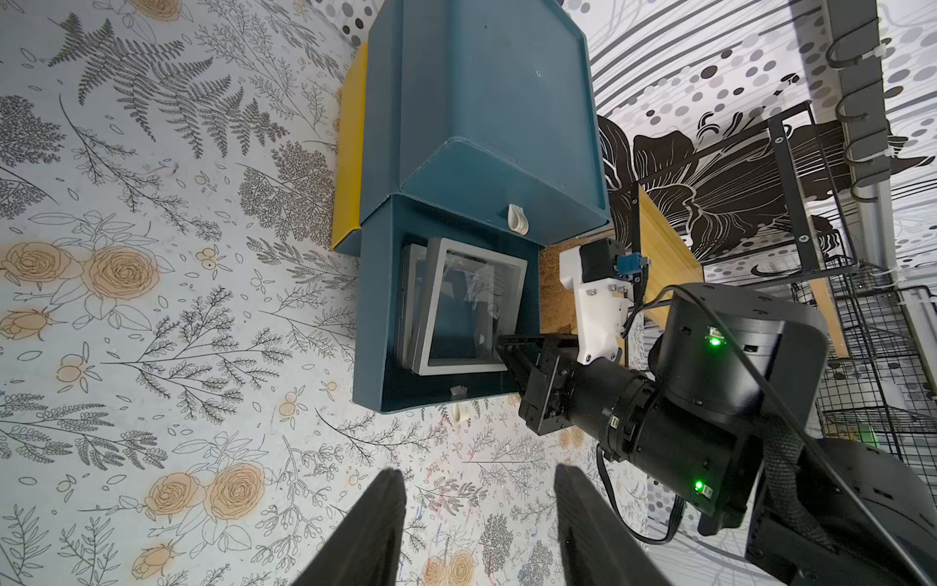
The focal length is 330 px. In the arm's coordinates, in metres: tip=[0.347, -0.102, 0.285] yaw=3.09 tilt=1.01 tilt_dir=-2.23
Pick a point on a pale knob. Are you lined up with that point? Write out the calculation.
Pale knob: pixel (517, 221)
Going straight down, the gripper lands at: (474, 479)
Error right in the image: about 0.122 m
Error up in the image: about 0.156 m
Image right, in the arm's axes = (cos(yaw), sin(yaw)) = (cos(3.09), sin(3.09)) = (-0.999, 0.052)
Image up, in the arm's axes = (-sin(yaw), cos(yaw)) = (-0.052, -0.999)
Move = error right * image right + error up * image up = 0.122 * (-0.999, 0.052) + 0.156 * (-0.052, -0.999) = (-0.130, -0.150) m
Goal = tip + move = (0.347, -0.102) + (-0.130, -0.150) = (0.217, -0.252) m
Distance to move = sqrt((-0.130)^2 + (-0.150)^2) = 0.198 m
Lined up (within 0.02 m)? 0.198 >= 0.02, so no
